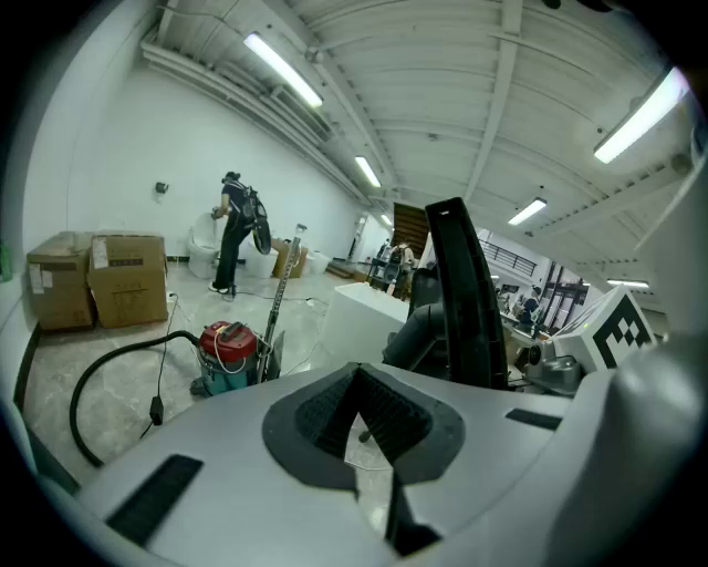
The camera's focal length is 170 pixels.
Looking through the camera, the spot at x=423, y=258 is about 4.49 meters away.
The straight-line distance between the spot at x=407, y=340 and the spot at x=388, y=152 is 3.51 meters.
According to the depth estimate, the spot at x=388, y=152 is 2.61 meters from the camera.
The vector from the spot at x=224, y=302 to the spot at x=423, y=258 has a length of 4.53 meters.
